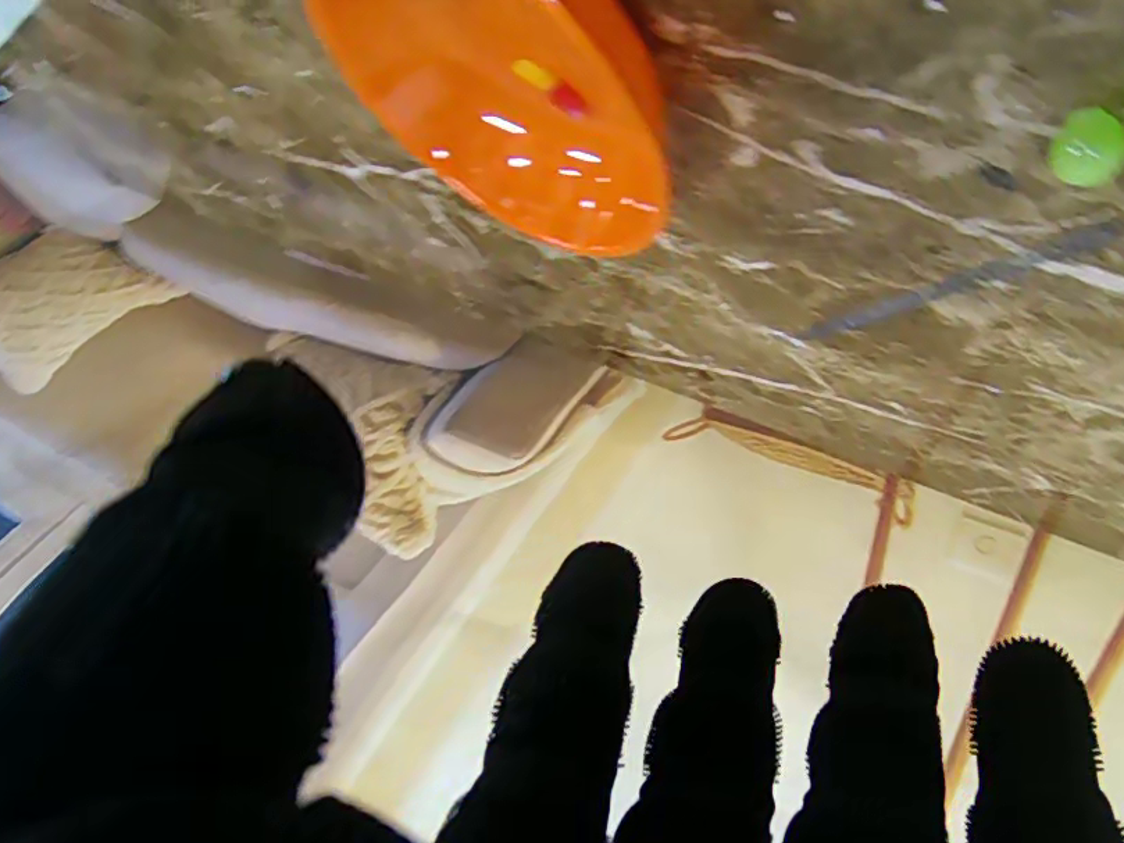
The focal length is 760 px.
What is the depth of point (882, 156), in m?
0.262
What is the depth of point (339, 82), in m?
0.393
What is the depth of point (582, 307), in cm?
49.9
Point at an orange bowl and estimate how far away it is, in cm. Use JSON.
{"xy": [506, 85], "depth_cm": 29.4}
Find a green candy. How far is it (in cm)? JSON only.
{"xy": [1087, 157], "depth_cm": 21.5}
